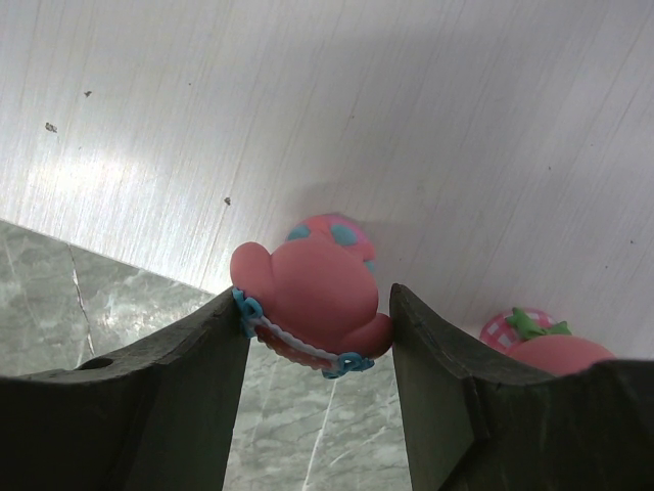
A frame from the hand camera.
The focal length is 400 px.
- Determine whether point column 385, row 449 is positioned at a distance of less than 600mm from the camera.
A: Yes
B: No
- A: Yes
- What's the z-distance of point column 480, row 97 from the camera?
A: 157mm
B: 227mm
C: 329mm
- A: 157mm
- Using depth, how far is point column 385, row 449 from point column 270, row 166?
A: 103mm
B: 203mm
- B: 203mm
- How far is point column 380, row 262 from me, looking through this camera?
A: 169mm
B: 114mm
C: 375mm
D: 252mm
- A: 169mm
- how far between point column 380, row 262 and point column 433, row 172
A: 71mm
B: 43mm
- B: 43mm
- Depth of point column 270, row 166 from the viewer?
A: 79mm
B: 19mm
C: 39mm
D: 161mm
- D: 161mm
